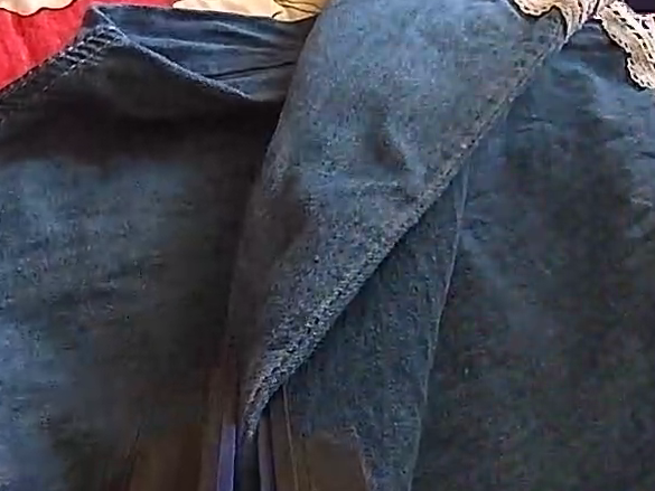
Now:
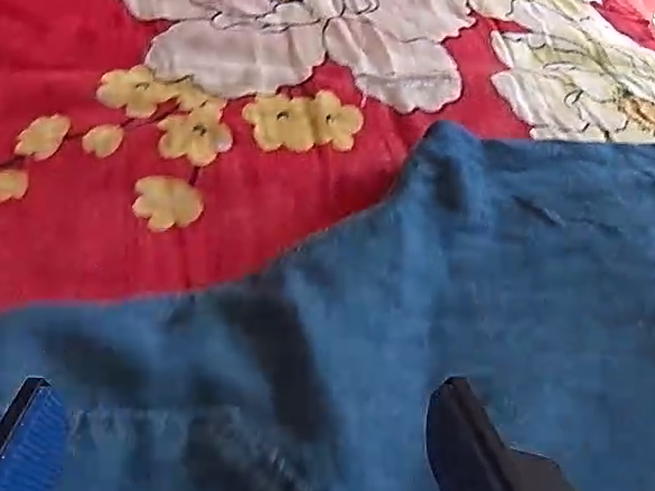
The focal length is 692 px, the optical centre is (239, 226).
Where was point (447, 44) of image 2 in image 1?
out of view
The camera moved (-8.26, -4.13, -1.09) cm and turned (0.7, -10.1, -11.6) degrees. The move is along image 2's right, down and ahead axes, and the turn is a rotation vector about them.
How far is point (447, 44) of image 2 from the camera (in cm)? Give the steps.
Same point in image 1: out of view, so can't triangulate
Depth ≈ 29.4 cm
